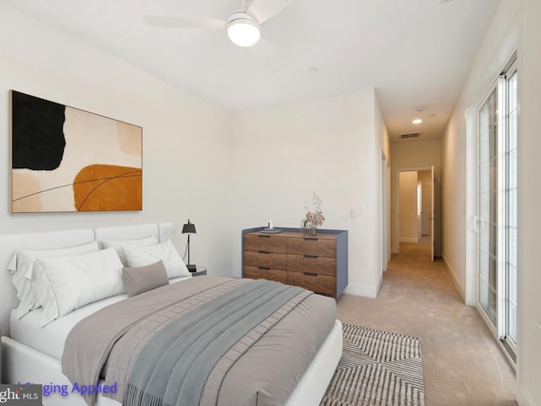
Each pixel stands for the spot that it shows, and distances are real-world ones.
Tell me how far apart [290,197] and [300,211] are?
277mm

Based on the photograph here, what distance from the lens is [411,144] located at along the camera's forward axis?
6777mm

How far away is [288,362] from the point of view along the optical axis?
1.33 m

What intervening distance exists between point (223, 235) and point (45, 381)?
2873mm

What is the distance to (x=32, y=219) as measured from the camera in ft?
7.58

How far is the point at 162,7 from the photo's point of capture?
2150mm

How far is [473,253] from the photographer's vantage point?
3220 mm

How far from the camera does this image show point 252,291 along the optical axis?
2130 mm

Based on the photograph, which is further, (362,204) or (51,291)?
(362,204)

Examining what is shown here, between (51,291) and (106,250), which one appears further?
(106,250)

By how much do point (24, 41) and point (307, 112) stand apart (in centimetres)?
309

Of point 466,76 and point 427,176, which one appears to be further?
point 427,176

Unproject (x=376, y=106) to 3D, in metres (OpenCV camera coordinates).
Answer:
(1.53, -1.37, 3.87)

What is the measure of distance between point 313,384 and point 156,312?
40.8 inches

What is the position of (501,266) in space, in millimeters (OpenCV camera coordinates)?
(2086, 574, 2397)

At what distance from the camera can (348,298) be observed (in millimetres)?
3633

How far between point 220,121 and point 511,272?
13.2 ft

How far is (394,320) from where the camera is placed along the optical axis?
114 inches

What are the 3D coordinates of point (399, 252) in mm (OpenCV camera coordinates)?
(3305, 1260, 6876)

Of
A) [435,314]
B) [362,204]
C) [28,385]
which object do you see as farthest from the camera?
[362,204]

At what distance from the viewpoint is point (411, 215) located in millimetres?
8640

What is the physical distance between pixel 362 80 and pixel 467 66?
3.72 feet

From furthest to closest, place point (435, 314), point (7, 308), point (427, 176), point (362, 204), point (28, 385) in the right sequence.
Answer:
point (427, 176)
point (362, 204)
point (435, 314)
point (7, 308)
point (28, 385)
